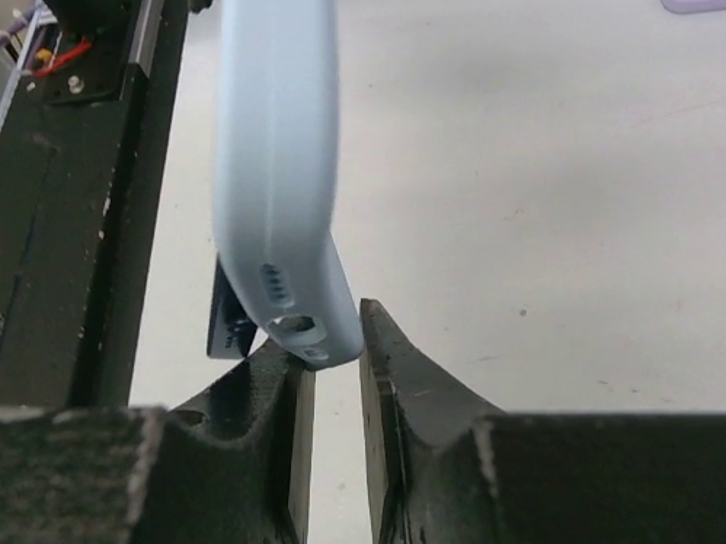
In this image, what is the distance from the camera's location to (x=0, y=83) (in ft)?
1.664

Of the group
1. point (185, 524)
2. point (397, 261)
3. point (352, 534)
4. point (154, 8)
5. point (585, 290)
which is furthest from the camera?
point (154, 8)

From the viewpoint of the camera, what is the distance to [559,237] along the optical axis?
1.172ft

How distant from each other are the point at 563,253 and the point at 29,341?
354mm

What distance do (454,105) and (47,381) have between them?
1.109 ft

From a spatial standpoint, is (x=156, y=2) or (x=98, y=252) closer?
(x=98, y=252)

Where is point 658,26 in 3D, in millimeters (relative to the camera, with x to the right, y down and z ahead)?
(219, -182, 418)

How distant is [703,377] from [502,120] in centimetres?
20.6

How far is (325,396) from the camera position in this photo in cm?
33.6

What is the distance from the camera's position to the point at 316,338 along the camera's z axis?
0.087 meters

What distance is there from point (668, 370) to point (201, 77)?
1.326ft

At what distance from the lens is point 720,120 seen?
1.233ft

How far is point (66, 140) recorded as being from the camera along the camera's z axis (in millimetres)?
455

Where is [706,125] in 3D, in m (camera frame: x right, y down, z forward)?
(0.227, -0.097, 0.376)

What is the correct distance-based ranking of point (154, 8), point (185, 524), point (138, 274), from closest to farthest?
point (185, 524), point (138, 274), point (154, 8)

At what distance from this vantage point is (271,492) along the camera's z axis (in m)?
0.065

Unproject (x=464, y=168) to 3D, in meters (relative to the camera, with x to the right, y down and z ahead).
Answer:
(0.070, -0.072, 0.390)

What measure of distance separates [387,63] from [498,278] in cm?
20.3

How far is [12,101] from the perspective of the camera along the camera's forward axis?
0.487 meters

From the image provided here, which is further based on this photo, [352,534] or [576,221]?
[576,221]

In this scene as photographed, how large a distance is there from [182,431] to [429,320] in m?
0.312

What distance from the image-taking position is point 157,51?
0.503 metres

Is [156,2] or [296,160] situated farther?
[156,2]
